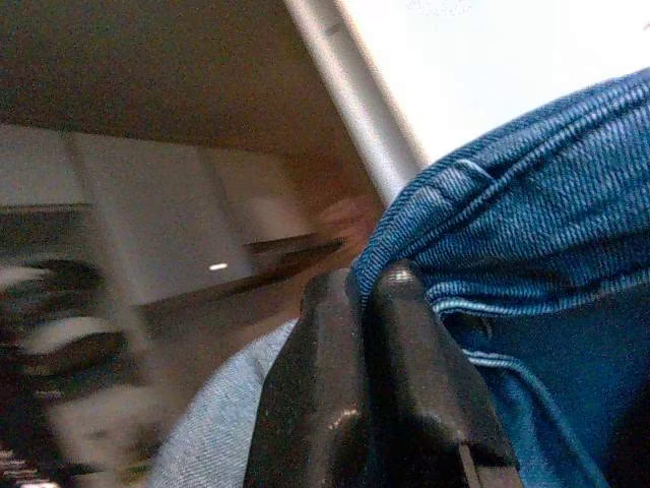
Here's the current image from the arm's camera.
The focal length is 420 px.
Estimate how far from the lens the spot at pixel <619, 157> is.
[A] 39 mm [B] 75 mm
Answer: [B] 75 mm
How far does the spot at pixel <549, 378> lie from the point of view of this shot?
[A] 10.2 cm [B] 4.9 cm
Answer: [A] 10.2 cm
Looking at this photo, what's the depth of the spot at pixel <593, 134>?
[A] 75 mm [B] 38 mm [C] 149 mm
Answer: [A] 75 mm
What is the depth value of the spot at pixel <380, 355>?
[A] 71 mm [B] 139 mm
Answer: [A] 71 mm
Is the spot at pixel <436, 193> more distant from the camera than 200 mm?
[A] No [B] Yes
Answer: [A] No
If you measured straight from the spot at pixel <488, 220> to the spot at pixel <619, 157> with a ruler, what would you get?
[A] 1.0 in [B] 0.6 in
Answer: [A] 1.0 in
